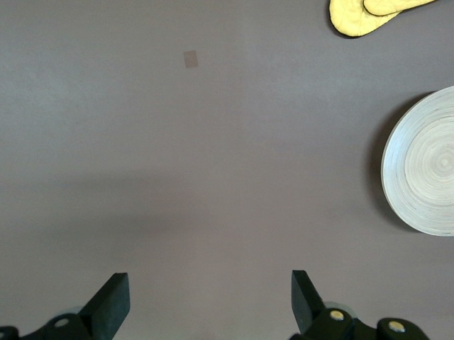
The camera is 21.3 inches above the work surface.
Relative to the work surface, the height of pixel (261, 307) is 0.0 inches.
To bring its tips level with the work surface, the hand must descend 15.4 inches.
